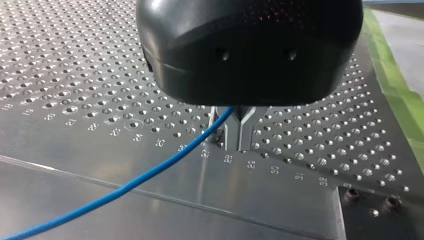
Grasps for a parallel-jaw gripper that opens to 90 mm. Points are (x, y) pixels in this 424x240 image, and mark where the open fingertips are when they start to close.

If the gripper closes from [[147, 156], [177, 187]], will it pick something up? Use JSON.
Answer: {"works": true}

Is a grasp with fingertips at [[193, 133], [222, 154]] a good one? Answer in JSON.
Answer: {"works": true}

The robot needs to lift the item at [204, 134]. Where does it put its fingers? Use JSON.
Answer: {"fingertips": [[145, 152], [185, 189]]}

